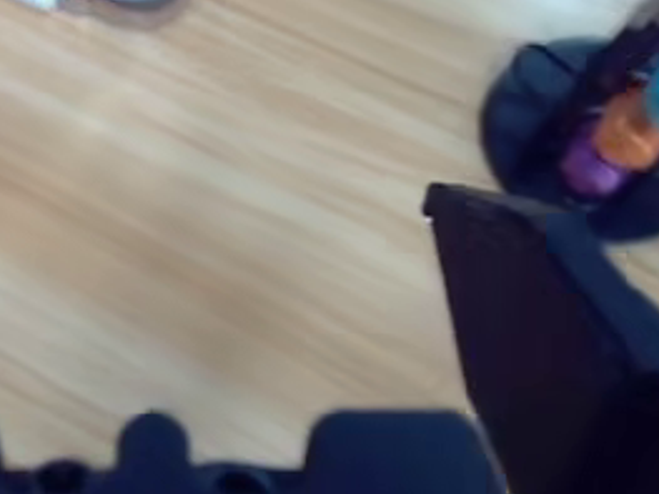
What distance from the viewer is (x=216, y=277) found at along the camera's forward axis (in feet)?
1.16

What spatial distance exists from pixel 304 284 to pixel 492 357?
0.807ft

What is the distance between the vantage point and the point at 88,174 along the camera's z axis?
35.7 centimetres

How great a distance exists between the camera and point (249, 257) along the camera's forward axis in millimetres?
359

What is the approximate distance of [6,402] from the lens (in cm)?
31.5

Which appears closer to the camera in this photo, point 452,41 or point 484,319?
point 484,319

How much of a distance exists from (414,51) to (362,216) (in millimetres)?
99

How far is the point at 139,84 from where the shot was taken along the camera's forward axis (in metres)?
0.38

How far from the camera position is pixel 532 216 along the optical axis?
0.11 m

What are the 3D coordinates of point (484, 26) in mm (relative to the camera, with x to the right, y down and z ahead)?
(80, -117, 422)

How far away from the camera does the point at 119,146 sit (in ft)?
1.20

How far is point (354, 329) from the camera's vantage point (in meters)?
0.36

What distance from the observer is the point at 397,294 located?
36.6 cm

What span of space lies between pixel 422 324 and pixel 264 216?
0.292ft

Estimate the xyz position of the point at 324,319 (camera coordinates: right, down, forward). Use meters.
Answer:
(-0.003, 0.034, 0.355)

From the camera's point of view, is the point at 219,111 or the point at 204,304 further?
the point at 219,111

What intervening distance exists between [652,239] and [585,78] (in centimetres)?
8.4

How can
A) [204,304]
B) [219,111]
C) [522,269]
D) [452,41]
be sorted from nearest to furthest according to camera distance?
[522,269] → [204,304] → [219,111] → [452,41]

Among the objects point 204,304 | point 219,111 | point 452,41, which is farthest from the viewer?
point 452,41

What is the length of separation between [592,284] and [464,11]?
1.162ft

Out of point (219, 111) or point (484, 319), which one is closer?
point (484, 319)

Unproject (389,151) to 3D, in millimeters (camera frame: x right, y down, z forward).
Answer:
(29, -48, 390)

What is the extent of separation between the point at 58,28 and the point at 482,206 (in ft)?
1.07
